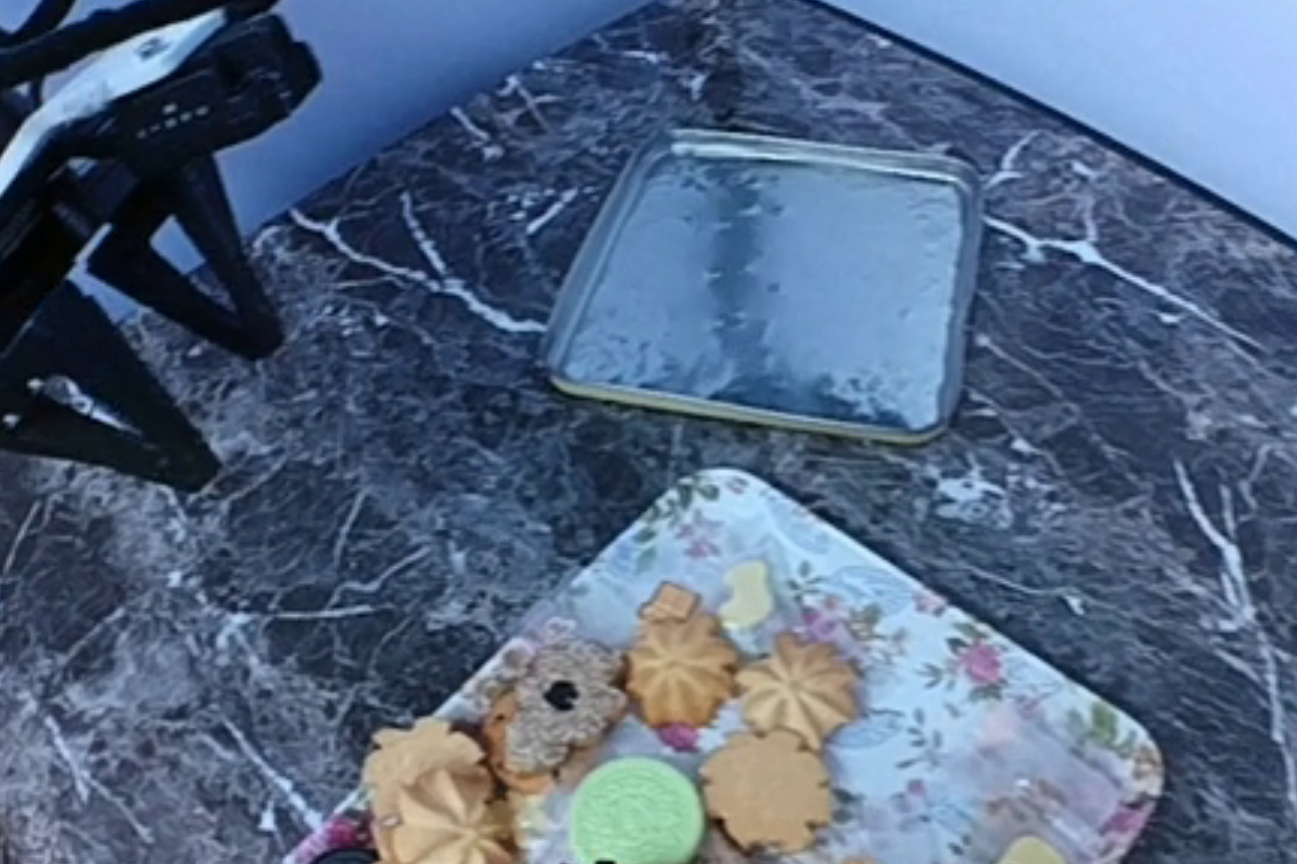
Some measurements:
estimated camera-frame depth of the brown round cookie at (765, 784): 0.316 m
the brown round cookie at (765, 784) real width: 0.040 m
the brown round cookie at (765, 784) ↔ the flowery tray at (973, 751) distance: 0.071 m
